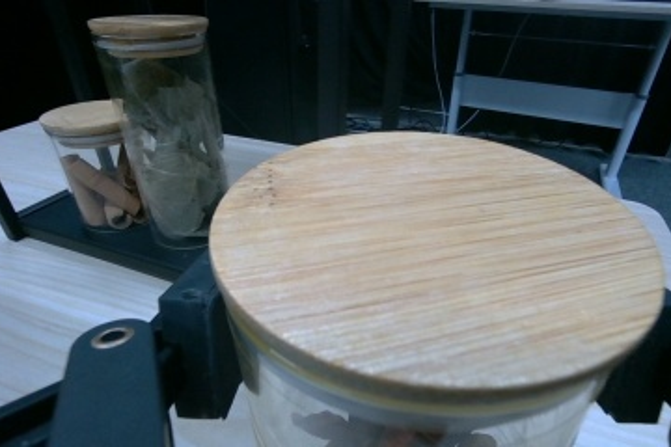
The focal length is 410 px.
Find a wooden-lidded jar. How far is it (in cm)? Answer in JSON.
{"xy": [81, 127], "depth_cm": 27.3}
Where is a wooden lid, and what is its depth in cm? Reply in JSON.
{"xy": [122, 27], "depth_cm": 22.5}
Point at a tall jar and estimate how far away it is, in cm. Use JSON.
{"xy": [151, 54], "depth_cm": 23.4}
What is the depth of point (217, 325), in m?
0.08
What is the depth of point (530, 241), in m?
0.08
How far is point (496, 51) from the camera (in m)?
1.82
